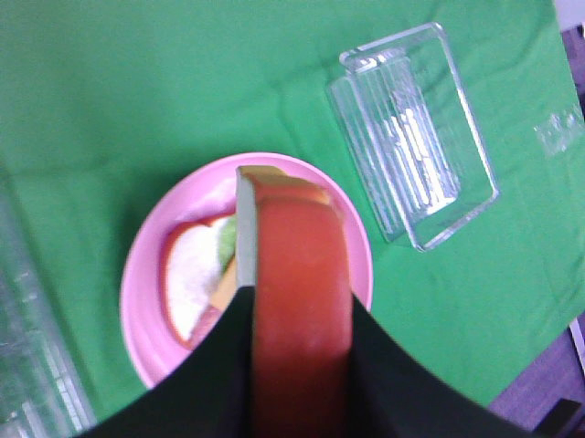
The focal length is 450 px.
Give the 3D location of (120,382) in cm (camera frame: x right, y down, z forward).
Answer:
(-11.8, 12.7, 31.5)

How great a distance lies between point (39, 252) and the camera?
0.30 meters

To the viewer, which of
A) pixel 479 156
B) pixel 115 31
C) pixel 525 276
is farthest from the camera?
pixel 525 276

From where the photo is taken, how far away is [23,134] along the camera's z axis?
0.30 m

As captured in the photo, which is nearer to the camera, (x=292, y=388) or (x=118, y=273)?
(x=292, y=388)

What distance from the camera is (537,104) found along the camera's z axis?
1.970 ft

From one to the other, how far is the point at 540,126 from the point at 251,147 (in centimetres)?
42.5

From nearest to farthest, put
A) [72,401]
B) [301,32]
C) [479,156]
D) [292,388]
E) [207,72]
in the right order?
[292,388], [72,401], [207,72], [301,32], [479,156]

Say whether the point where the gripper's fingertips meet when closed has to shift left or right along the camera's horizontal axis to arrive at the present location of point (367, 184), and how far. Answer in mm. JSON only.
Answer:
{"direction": "right", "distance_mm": 75}

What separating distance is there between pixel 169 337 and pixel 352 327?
26.7 cm

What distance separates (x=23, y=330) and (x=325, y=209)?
277 millimetres

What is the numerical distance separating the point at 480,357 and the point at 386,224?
0.20 meters

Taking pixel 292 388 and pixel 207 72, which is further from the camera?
pixel 207 72

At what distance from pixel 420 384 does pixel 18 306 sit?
0.29 m

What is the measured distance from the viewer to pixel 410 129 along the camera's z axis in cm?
47.8

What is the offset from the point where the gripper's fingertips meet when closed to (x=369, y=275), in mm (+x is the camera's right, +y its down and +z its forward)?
(70, 36, 279)

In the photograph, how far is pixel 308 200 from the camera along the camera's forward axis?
96 mm

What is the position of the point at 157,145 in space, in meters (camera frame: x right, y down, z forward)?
(-0.101, -0.041, 0.345)

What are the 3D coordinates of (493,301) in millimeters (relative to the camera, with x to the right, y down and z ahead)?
(232, 118, 522)

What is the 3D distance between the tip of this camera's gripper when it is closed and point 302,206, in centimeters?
4.1

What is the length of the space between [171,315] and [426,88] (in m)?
0.35

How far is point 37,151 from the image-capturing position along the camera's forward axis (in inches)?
11.99

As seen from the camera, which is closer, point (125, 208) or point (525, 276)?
point (125, 208)

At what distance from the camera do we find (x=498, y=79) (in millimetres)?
565

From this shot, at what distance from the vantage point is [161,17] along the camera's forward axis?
14.05 inches

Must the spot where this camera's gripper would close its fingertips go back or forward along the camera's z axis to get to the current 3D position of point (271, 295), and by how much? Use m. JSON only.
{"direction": "back", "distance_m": 0.039}

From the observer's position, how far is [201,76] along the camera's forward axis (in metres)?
0.37
